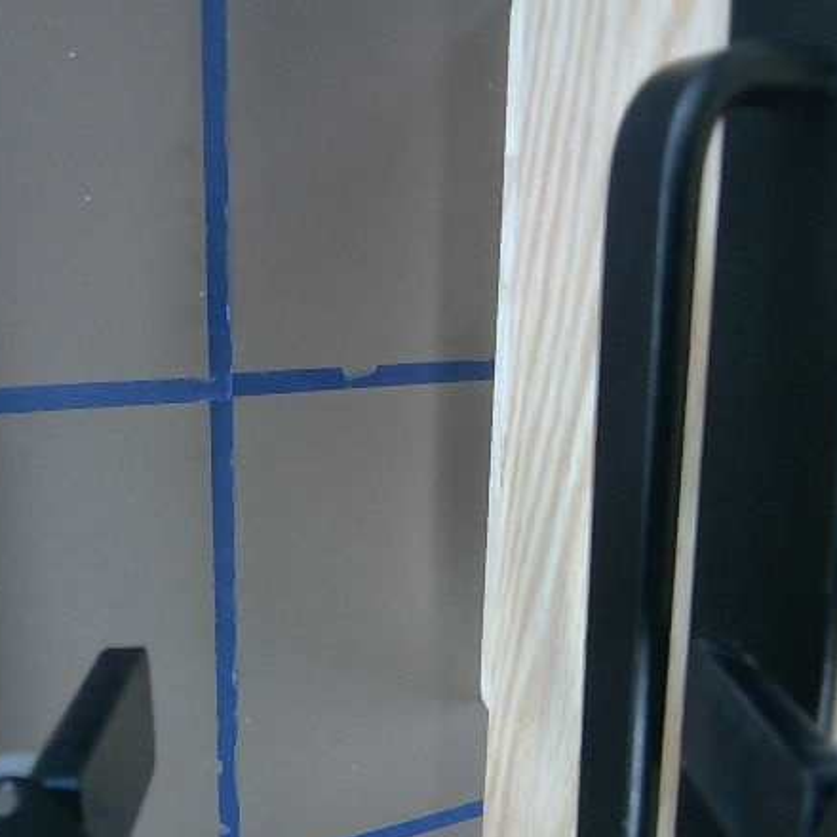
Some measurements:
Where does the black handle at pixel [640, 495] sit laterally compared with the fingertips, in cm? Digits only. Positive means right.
+2.9
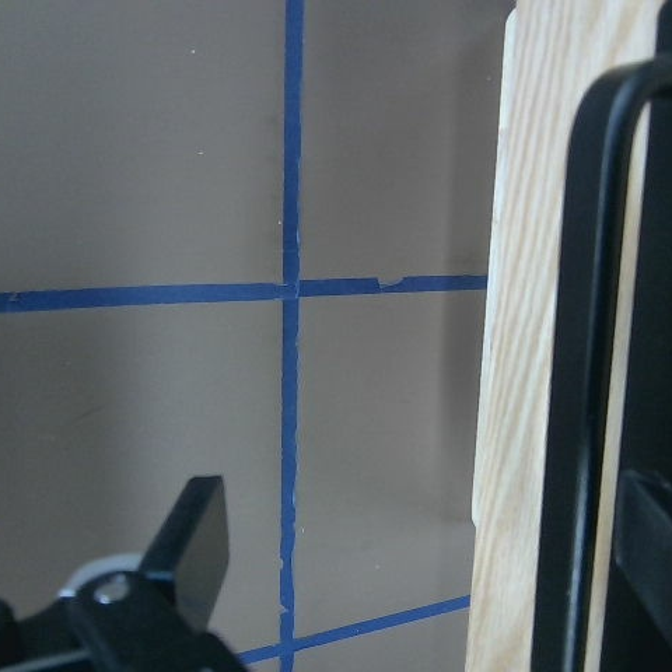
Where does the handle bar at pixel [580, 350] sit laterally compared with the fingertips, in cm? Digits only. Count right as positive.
+3.0
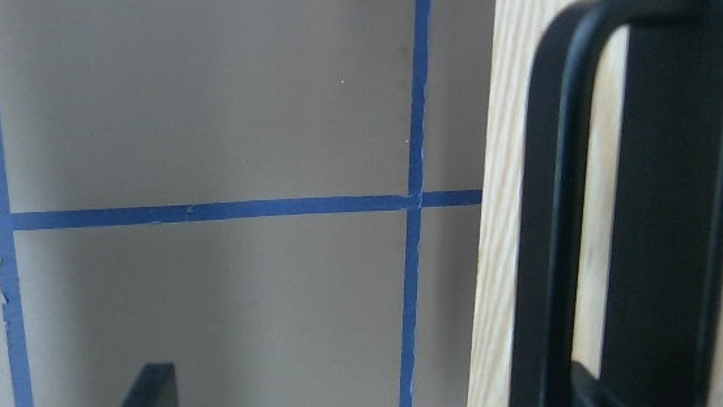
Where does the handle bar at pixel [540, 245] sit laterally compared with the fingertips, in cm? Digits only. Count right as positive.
+3.5
